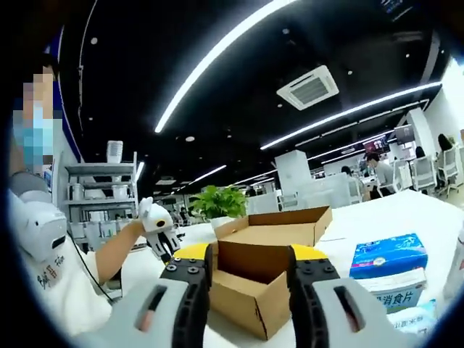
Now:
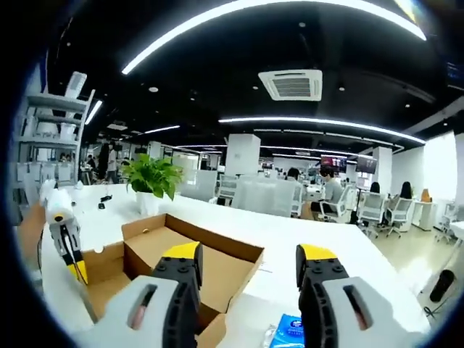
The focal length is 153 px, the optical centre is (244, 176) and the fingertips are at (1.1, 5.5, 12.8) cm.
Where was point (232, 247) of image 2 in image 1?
[304, 215]
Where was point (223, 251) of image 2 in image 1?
[300, 223]
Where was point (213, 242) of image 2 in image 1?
[291, 218]
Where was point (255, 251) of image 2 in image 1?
[321, 210]
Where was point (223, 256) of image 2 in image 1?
[300, 224]
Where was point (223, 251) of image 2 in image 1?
[300, 222]
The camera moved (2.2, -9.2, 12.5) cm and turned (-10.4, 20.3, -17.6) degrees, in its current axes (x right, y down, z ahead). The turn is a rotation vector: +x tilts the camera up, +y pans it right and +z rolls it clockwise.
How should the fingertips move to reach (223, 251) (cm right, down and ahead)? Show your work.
In image 1: (300, 223)
Lens distortion: small
Corrected for the turn = (300, 223) rotated by (10.4, -20.3, 17.6) degrees = (232, 198)
Shift in y = 198 - 251 = -53 px
Pixels from centre = 198 - 176 = 22 px
Depth = (focal length · move down - pixels from centre · move ahead) / shift = (153 · (-9.2) - 22 · 12.5) / (-53) = (-1407.6 - 275) / (-53) = -1682.6 / (-53) = 31.7 cm
Right of the camera ≈ -4.8 cm
Down from the camera ≈ 17.2 cm
From the fingertips = (right, down, depth) - fingertips = (-4.8, 17.2, 31.7) - (1.1, 5.5, 12.8) = (-5.9, 11.7, 18.9) cm
Between the fingers? no
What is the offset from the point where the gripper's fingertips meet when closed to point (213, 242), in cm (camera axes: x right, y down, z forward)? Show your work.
In image 1: (291, 218)
Lens distortion: small
Corrected for the turn = (291, 218) rotated by (10.4, -20.3, 17.6) degrees = (226, 192)
Shift in y = 192 - 242 = -50 px
Pixels from centre = 192 - 176 = 16 px
Depth = (focal length · move down - pixels from centre · move ahead) / shift = (153 · (-9.2) - 16 · 12.5) / (-50) = (-1407.6 - 200) / (-50) = -1607.6 / (-50) = 32.2 cm
Right of the camera ≈ -7.2 cm
Down from the camera ≈ 15.1 cm
From the fingertips = (right, down, depth) - fingertips = (-7.2, 15.1, 32.2) - (1.1, 5.5, 12.8) = (-8.3, 9.6, 19.4) cm
Between the fingers? no
